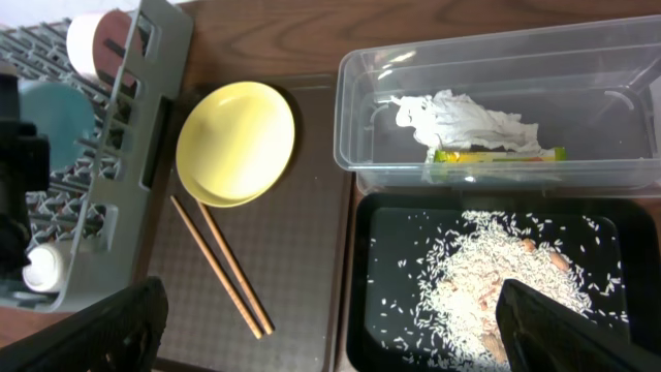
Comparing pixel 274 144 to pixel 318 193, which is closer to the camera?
pixel 318 193

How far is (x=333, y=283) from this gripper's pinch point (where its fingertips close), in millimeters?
310

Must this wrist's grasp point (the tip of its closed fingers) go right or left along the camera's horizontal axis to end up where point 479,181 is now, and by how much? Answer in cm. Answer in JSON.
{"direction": "right", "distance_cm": 15.8}

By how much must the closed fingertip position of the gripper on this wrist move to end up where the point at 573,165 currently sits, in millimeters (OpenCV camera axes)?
(203, -50, 178)

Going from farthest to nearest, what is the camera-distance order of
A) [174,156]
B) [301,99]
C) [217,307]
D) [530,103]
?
[174,156], [301,99], [217,307], [530,103]

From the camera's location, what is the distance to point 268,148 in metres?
0.466

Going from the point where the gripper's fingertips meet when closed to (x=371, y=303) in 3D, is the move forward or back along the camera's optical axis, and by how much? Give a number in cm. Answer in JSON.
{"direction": "forward", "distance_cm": 28.2}

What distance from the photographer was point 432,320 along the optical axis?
0.354 metres

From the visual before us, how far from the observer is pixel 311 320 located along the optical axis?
389 mm

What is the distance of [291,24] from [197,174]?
271 mm

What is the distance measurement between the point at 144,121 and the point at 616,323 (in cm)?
60.8

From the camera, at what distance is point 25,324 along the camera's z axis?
1.673 ft

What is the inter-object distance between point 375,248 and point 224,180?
0.231 meters

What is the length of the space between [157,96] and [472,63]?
44.2cm

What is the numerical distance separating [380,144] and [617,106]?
255 millimetres

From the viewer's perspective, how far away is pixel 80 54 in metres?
0.454

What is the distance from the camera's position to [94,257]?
16.39 inches

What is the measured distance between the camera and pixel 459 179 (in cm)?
34.3

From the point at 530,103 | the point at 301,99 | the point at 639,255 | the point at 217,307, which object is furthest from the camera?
the point at 301,99

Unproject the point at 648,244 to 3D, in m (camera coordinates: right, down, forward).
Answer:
(0.300, 0.056, 0.311)

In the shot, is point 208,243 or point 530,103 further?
point 208,243

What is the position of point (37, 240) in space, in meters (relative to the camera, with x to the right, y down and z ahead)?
(-0.452, 0.087, 0.518)

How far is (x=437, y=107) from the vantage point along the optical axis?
1.278 ft

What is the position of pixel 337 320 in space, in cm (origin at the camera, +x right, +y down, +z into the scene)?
(1.1, 15.5, 38.1)

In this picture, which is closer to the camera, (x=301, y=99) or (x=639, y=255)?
(x=639, y=255)

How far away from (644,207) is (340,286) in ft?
1.053

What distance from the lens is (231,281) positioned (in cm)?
43.0
